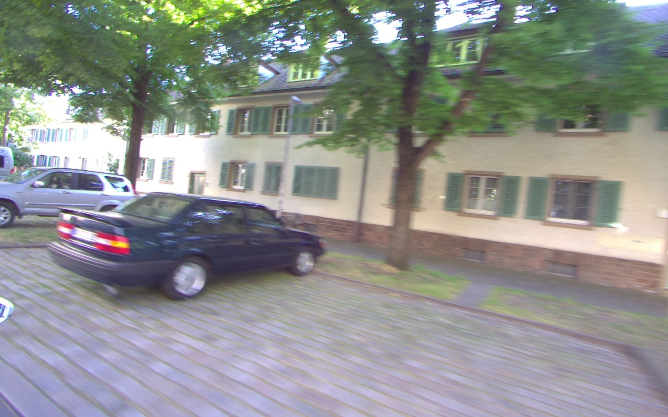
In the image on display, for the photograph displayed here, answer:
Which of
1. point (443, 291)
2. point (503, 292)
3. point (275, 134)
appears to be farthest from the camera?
point (275, 134)

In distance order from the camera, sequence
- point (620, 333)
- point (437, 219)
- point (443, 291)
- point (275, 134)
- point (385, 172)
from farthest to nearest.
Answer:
point (275, 134) > point (385, 172) > point (437, 219) > point (443, 291) > point (620, 333)

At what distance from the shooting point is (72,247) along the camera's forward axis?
4347mm

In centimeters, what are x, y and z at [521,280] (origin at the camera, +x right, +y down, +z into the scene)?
(510, 165, 942)

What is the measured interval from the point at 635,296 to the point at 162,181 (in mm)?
22745

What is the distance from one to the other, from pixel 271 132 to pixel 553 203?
492 inches

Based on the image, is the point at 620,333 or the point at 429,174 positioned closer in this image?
the point at 620,333

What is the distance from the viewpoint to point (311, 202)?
616 inches

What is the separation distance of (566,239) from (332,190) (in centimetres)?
874

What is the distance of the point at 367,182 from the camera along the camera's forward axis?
1432 cm

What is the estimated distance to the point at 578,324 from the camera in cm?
567

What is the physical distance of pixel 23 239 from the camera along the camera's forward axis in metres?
7.13

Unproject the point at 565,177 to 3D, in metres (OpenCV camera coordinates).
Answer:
(7.31, -1.24, 10.89)

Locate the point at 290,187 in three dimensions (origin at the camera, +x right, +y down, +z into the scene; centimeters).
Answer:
(-215, -137, 1637)

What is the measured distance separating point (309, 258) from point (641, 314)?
21.5 feet

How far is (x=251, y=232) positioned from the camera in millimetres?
5740

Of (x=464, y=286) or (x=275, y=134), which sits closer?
(x=464, y=286)

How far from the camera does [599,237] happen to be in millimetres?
10409

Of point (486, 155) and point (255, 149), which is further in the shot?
point (255, 149)

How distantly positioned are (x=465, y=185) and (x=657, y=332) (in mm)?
7340

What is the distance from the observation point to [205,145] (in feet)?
64.2

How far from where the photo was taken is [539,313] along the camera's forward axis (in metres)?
6.03

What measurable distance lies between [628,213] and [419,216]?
620 cm
